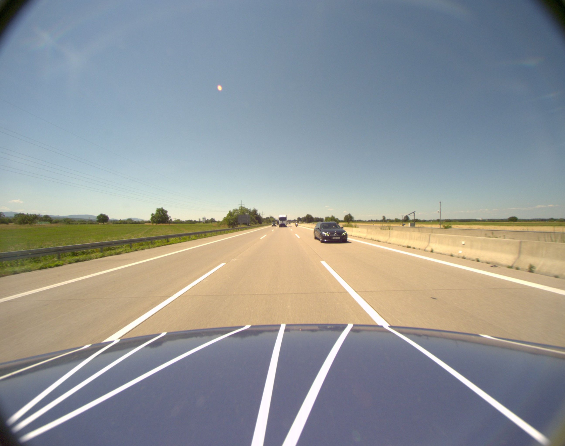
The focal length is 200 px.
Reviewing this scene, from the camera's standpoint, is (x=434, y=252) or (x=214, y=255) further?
(x=214, y=255)

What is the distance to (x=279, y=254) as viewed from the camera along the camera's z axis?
10323 millimetres

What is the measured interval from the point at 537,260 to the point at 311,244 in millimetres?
10227

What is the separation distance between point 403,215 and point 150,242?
54.9 meters

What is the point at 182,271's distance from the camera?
704 cm

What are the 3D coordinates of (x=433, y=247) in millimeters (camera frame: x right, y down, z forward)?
(6763, 1004, 8981)

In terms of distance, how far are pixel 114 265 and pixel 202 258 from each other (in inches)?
138

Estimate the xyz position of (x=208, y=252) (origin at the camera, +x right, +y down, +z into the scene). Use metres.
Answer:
(-4.37, 1.60, 11.56)

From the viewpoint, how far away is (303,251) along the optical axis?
10.8 metres

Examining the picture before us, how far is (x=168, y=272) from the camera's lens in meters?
7.02

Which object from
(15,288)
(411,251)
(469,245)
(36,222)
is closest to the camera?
(15,288)

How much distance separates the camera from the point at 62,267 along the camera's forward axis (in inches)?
322

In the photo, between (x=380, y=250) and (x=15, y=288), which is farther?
(x=380, y=250)

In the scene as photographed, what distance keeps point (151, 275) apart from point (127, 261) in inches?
162

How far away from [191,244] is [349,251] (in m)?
13.0

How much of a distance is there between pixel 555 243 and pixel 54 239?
54669 mm

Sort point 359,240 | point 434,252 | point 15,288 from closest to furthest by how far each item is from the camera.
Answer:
point 15,288, point 434,252, point 359,240

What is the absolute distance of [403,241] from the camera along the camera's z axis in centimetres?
1124

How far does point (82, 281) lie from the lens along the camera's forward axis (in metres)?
6.19

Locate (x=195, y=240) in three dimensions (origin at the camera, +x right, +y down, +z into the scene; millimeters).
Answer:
(-8796, 1574, 19845)

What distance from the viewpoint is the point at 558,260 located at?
4850 mm

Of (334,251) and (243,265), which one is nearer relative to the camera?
(243,265)

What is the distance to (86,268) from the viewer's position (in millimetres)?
8221
